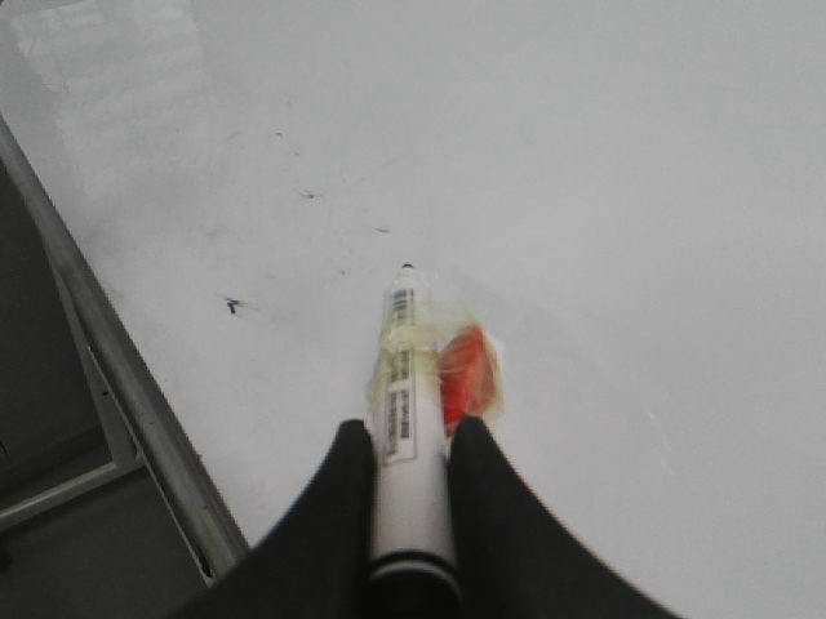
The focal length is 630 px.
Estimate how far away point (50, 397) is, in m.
1.067
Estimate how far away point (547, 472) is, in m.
0.222
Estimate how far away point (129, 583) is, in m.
1.142
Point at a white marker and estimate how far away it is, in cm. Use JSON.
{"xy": [411, 553], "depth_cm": 8.8}
